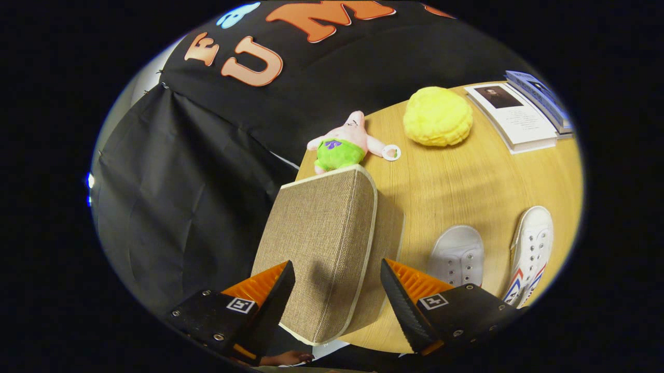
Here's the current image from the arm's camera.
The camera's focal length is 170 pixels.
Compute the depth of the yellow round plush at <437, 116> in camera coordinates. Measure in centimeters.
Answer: 24.2
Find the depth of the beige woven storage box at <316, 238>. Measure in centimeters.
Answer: 18.0
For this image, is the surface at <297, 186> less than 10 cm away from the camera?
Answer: Nope.
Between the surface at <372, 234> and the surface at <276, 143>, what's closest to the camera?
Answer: surface at <372, 234>
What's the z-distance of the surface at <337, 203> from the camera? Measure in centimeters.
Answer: 18.6
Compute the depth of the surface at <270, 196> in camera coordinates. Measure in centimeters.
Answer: 92.4
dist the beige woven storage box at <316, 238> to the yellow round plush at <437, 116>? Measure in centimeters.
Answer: 30.7
